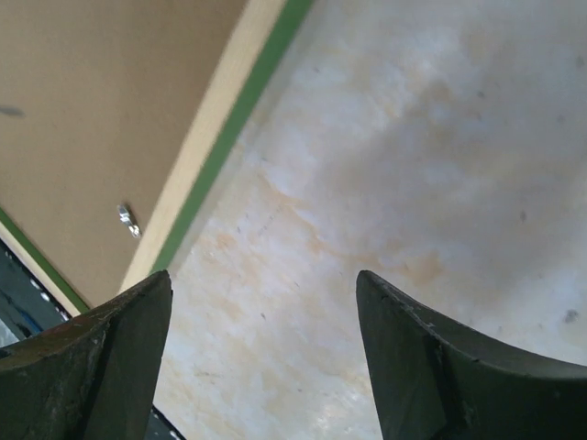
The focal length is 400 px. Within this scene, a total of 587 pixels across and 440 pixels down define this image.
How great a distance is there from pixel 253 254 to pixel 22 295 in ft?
1.07

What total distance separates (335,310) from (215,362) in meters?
0.12

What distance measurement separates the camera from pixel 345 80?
0.550ft

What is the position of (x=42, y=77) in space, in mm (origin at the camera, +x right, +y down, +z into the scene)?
(-164, -93, 249)

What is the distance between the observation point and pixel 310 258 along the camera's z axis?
0.21 metres

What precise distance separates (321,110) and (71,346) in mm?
138

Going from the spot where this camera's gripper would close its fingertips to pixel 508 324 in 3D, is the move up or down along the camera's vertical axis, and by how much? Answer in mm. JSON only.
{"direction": "down", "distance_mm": 23}

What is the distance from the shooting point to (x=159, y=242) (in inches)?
9.21

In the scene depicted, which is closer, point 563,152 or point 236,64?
point 563,152

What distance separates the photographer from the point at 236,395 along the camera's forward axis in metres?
0.28

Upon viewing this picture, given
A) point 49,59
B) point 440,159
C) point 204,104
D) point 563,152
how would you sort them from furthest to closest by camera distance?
point 49,59 → point 204,104 → point 440,159 → point 563,152

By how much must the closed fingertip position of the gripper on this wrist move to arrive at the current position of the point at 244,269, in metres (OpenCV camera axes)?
(-0.018, 0.008, 0.086)

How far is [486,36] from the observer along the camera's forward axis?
0.456ft

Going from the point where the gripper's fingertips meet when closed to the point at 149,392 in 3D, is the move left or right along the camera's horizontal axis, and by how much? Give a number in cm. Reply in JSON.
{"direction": "left", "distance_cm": 3.2}

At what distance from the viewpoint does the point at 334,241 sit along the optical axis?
0.20 m

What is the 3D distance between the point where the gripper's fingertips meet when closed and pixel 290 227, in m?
0.06

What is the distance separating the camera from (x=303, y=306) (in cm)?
22.2

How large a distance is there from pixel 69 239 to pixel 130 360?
9.50 inches

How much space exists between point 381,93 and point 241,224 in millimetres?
103

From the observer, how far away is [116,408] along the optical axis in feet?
0.30

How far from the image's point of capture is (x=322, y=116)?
17.8 centimetres

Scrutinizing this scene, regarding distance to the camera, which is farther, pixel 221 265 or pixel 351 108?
pixel 221 265

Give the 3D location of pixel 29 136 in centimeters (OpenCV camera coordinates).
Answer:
(-19.3, -6.1, 27.9)

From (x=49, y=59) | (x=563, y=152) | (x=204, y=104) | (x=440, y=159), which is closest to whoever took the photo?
(x=563, y=152)

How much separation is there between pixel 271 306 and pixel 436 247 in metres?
0.10

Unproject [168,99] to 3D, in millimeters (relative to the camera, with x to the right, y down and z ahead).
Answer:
(-65, -63, 203)

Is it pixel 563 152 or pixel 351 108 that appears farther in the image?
pixel 351 108
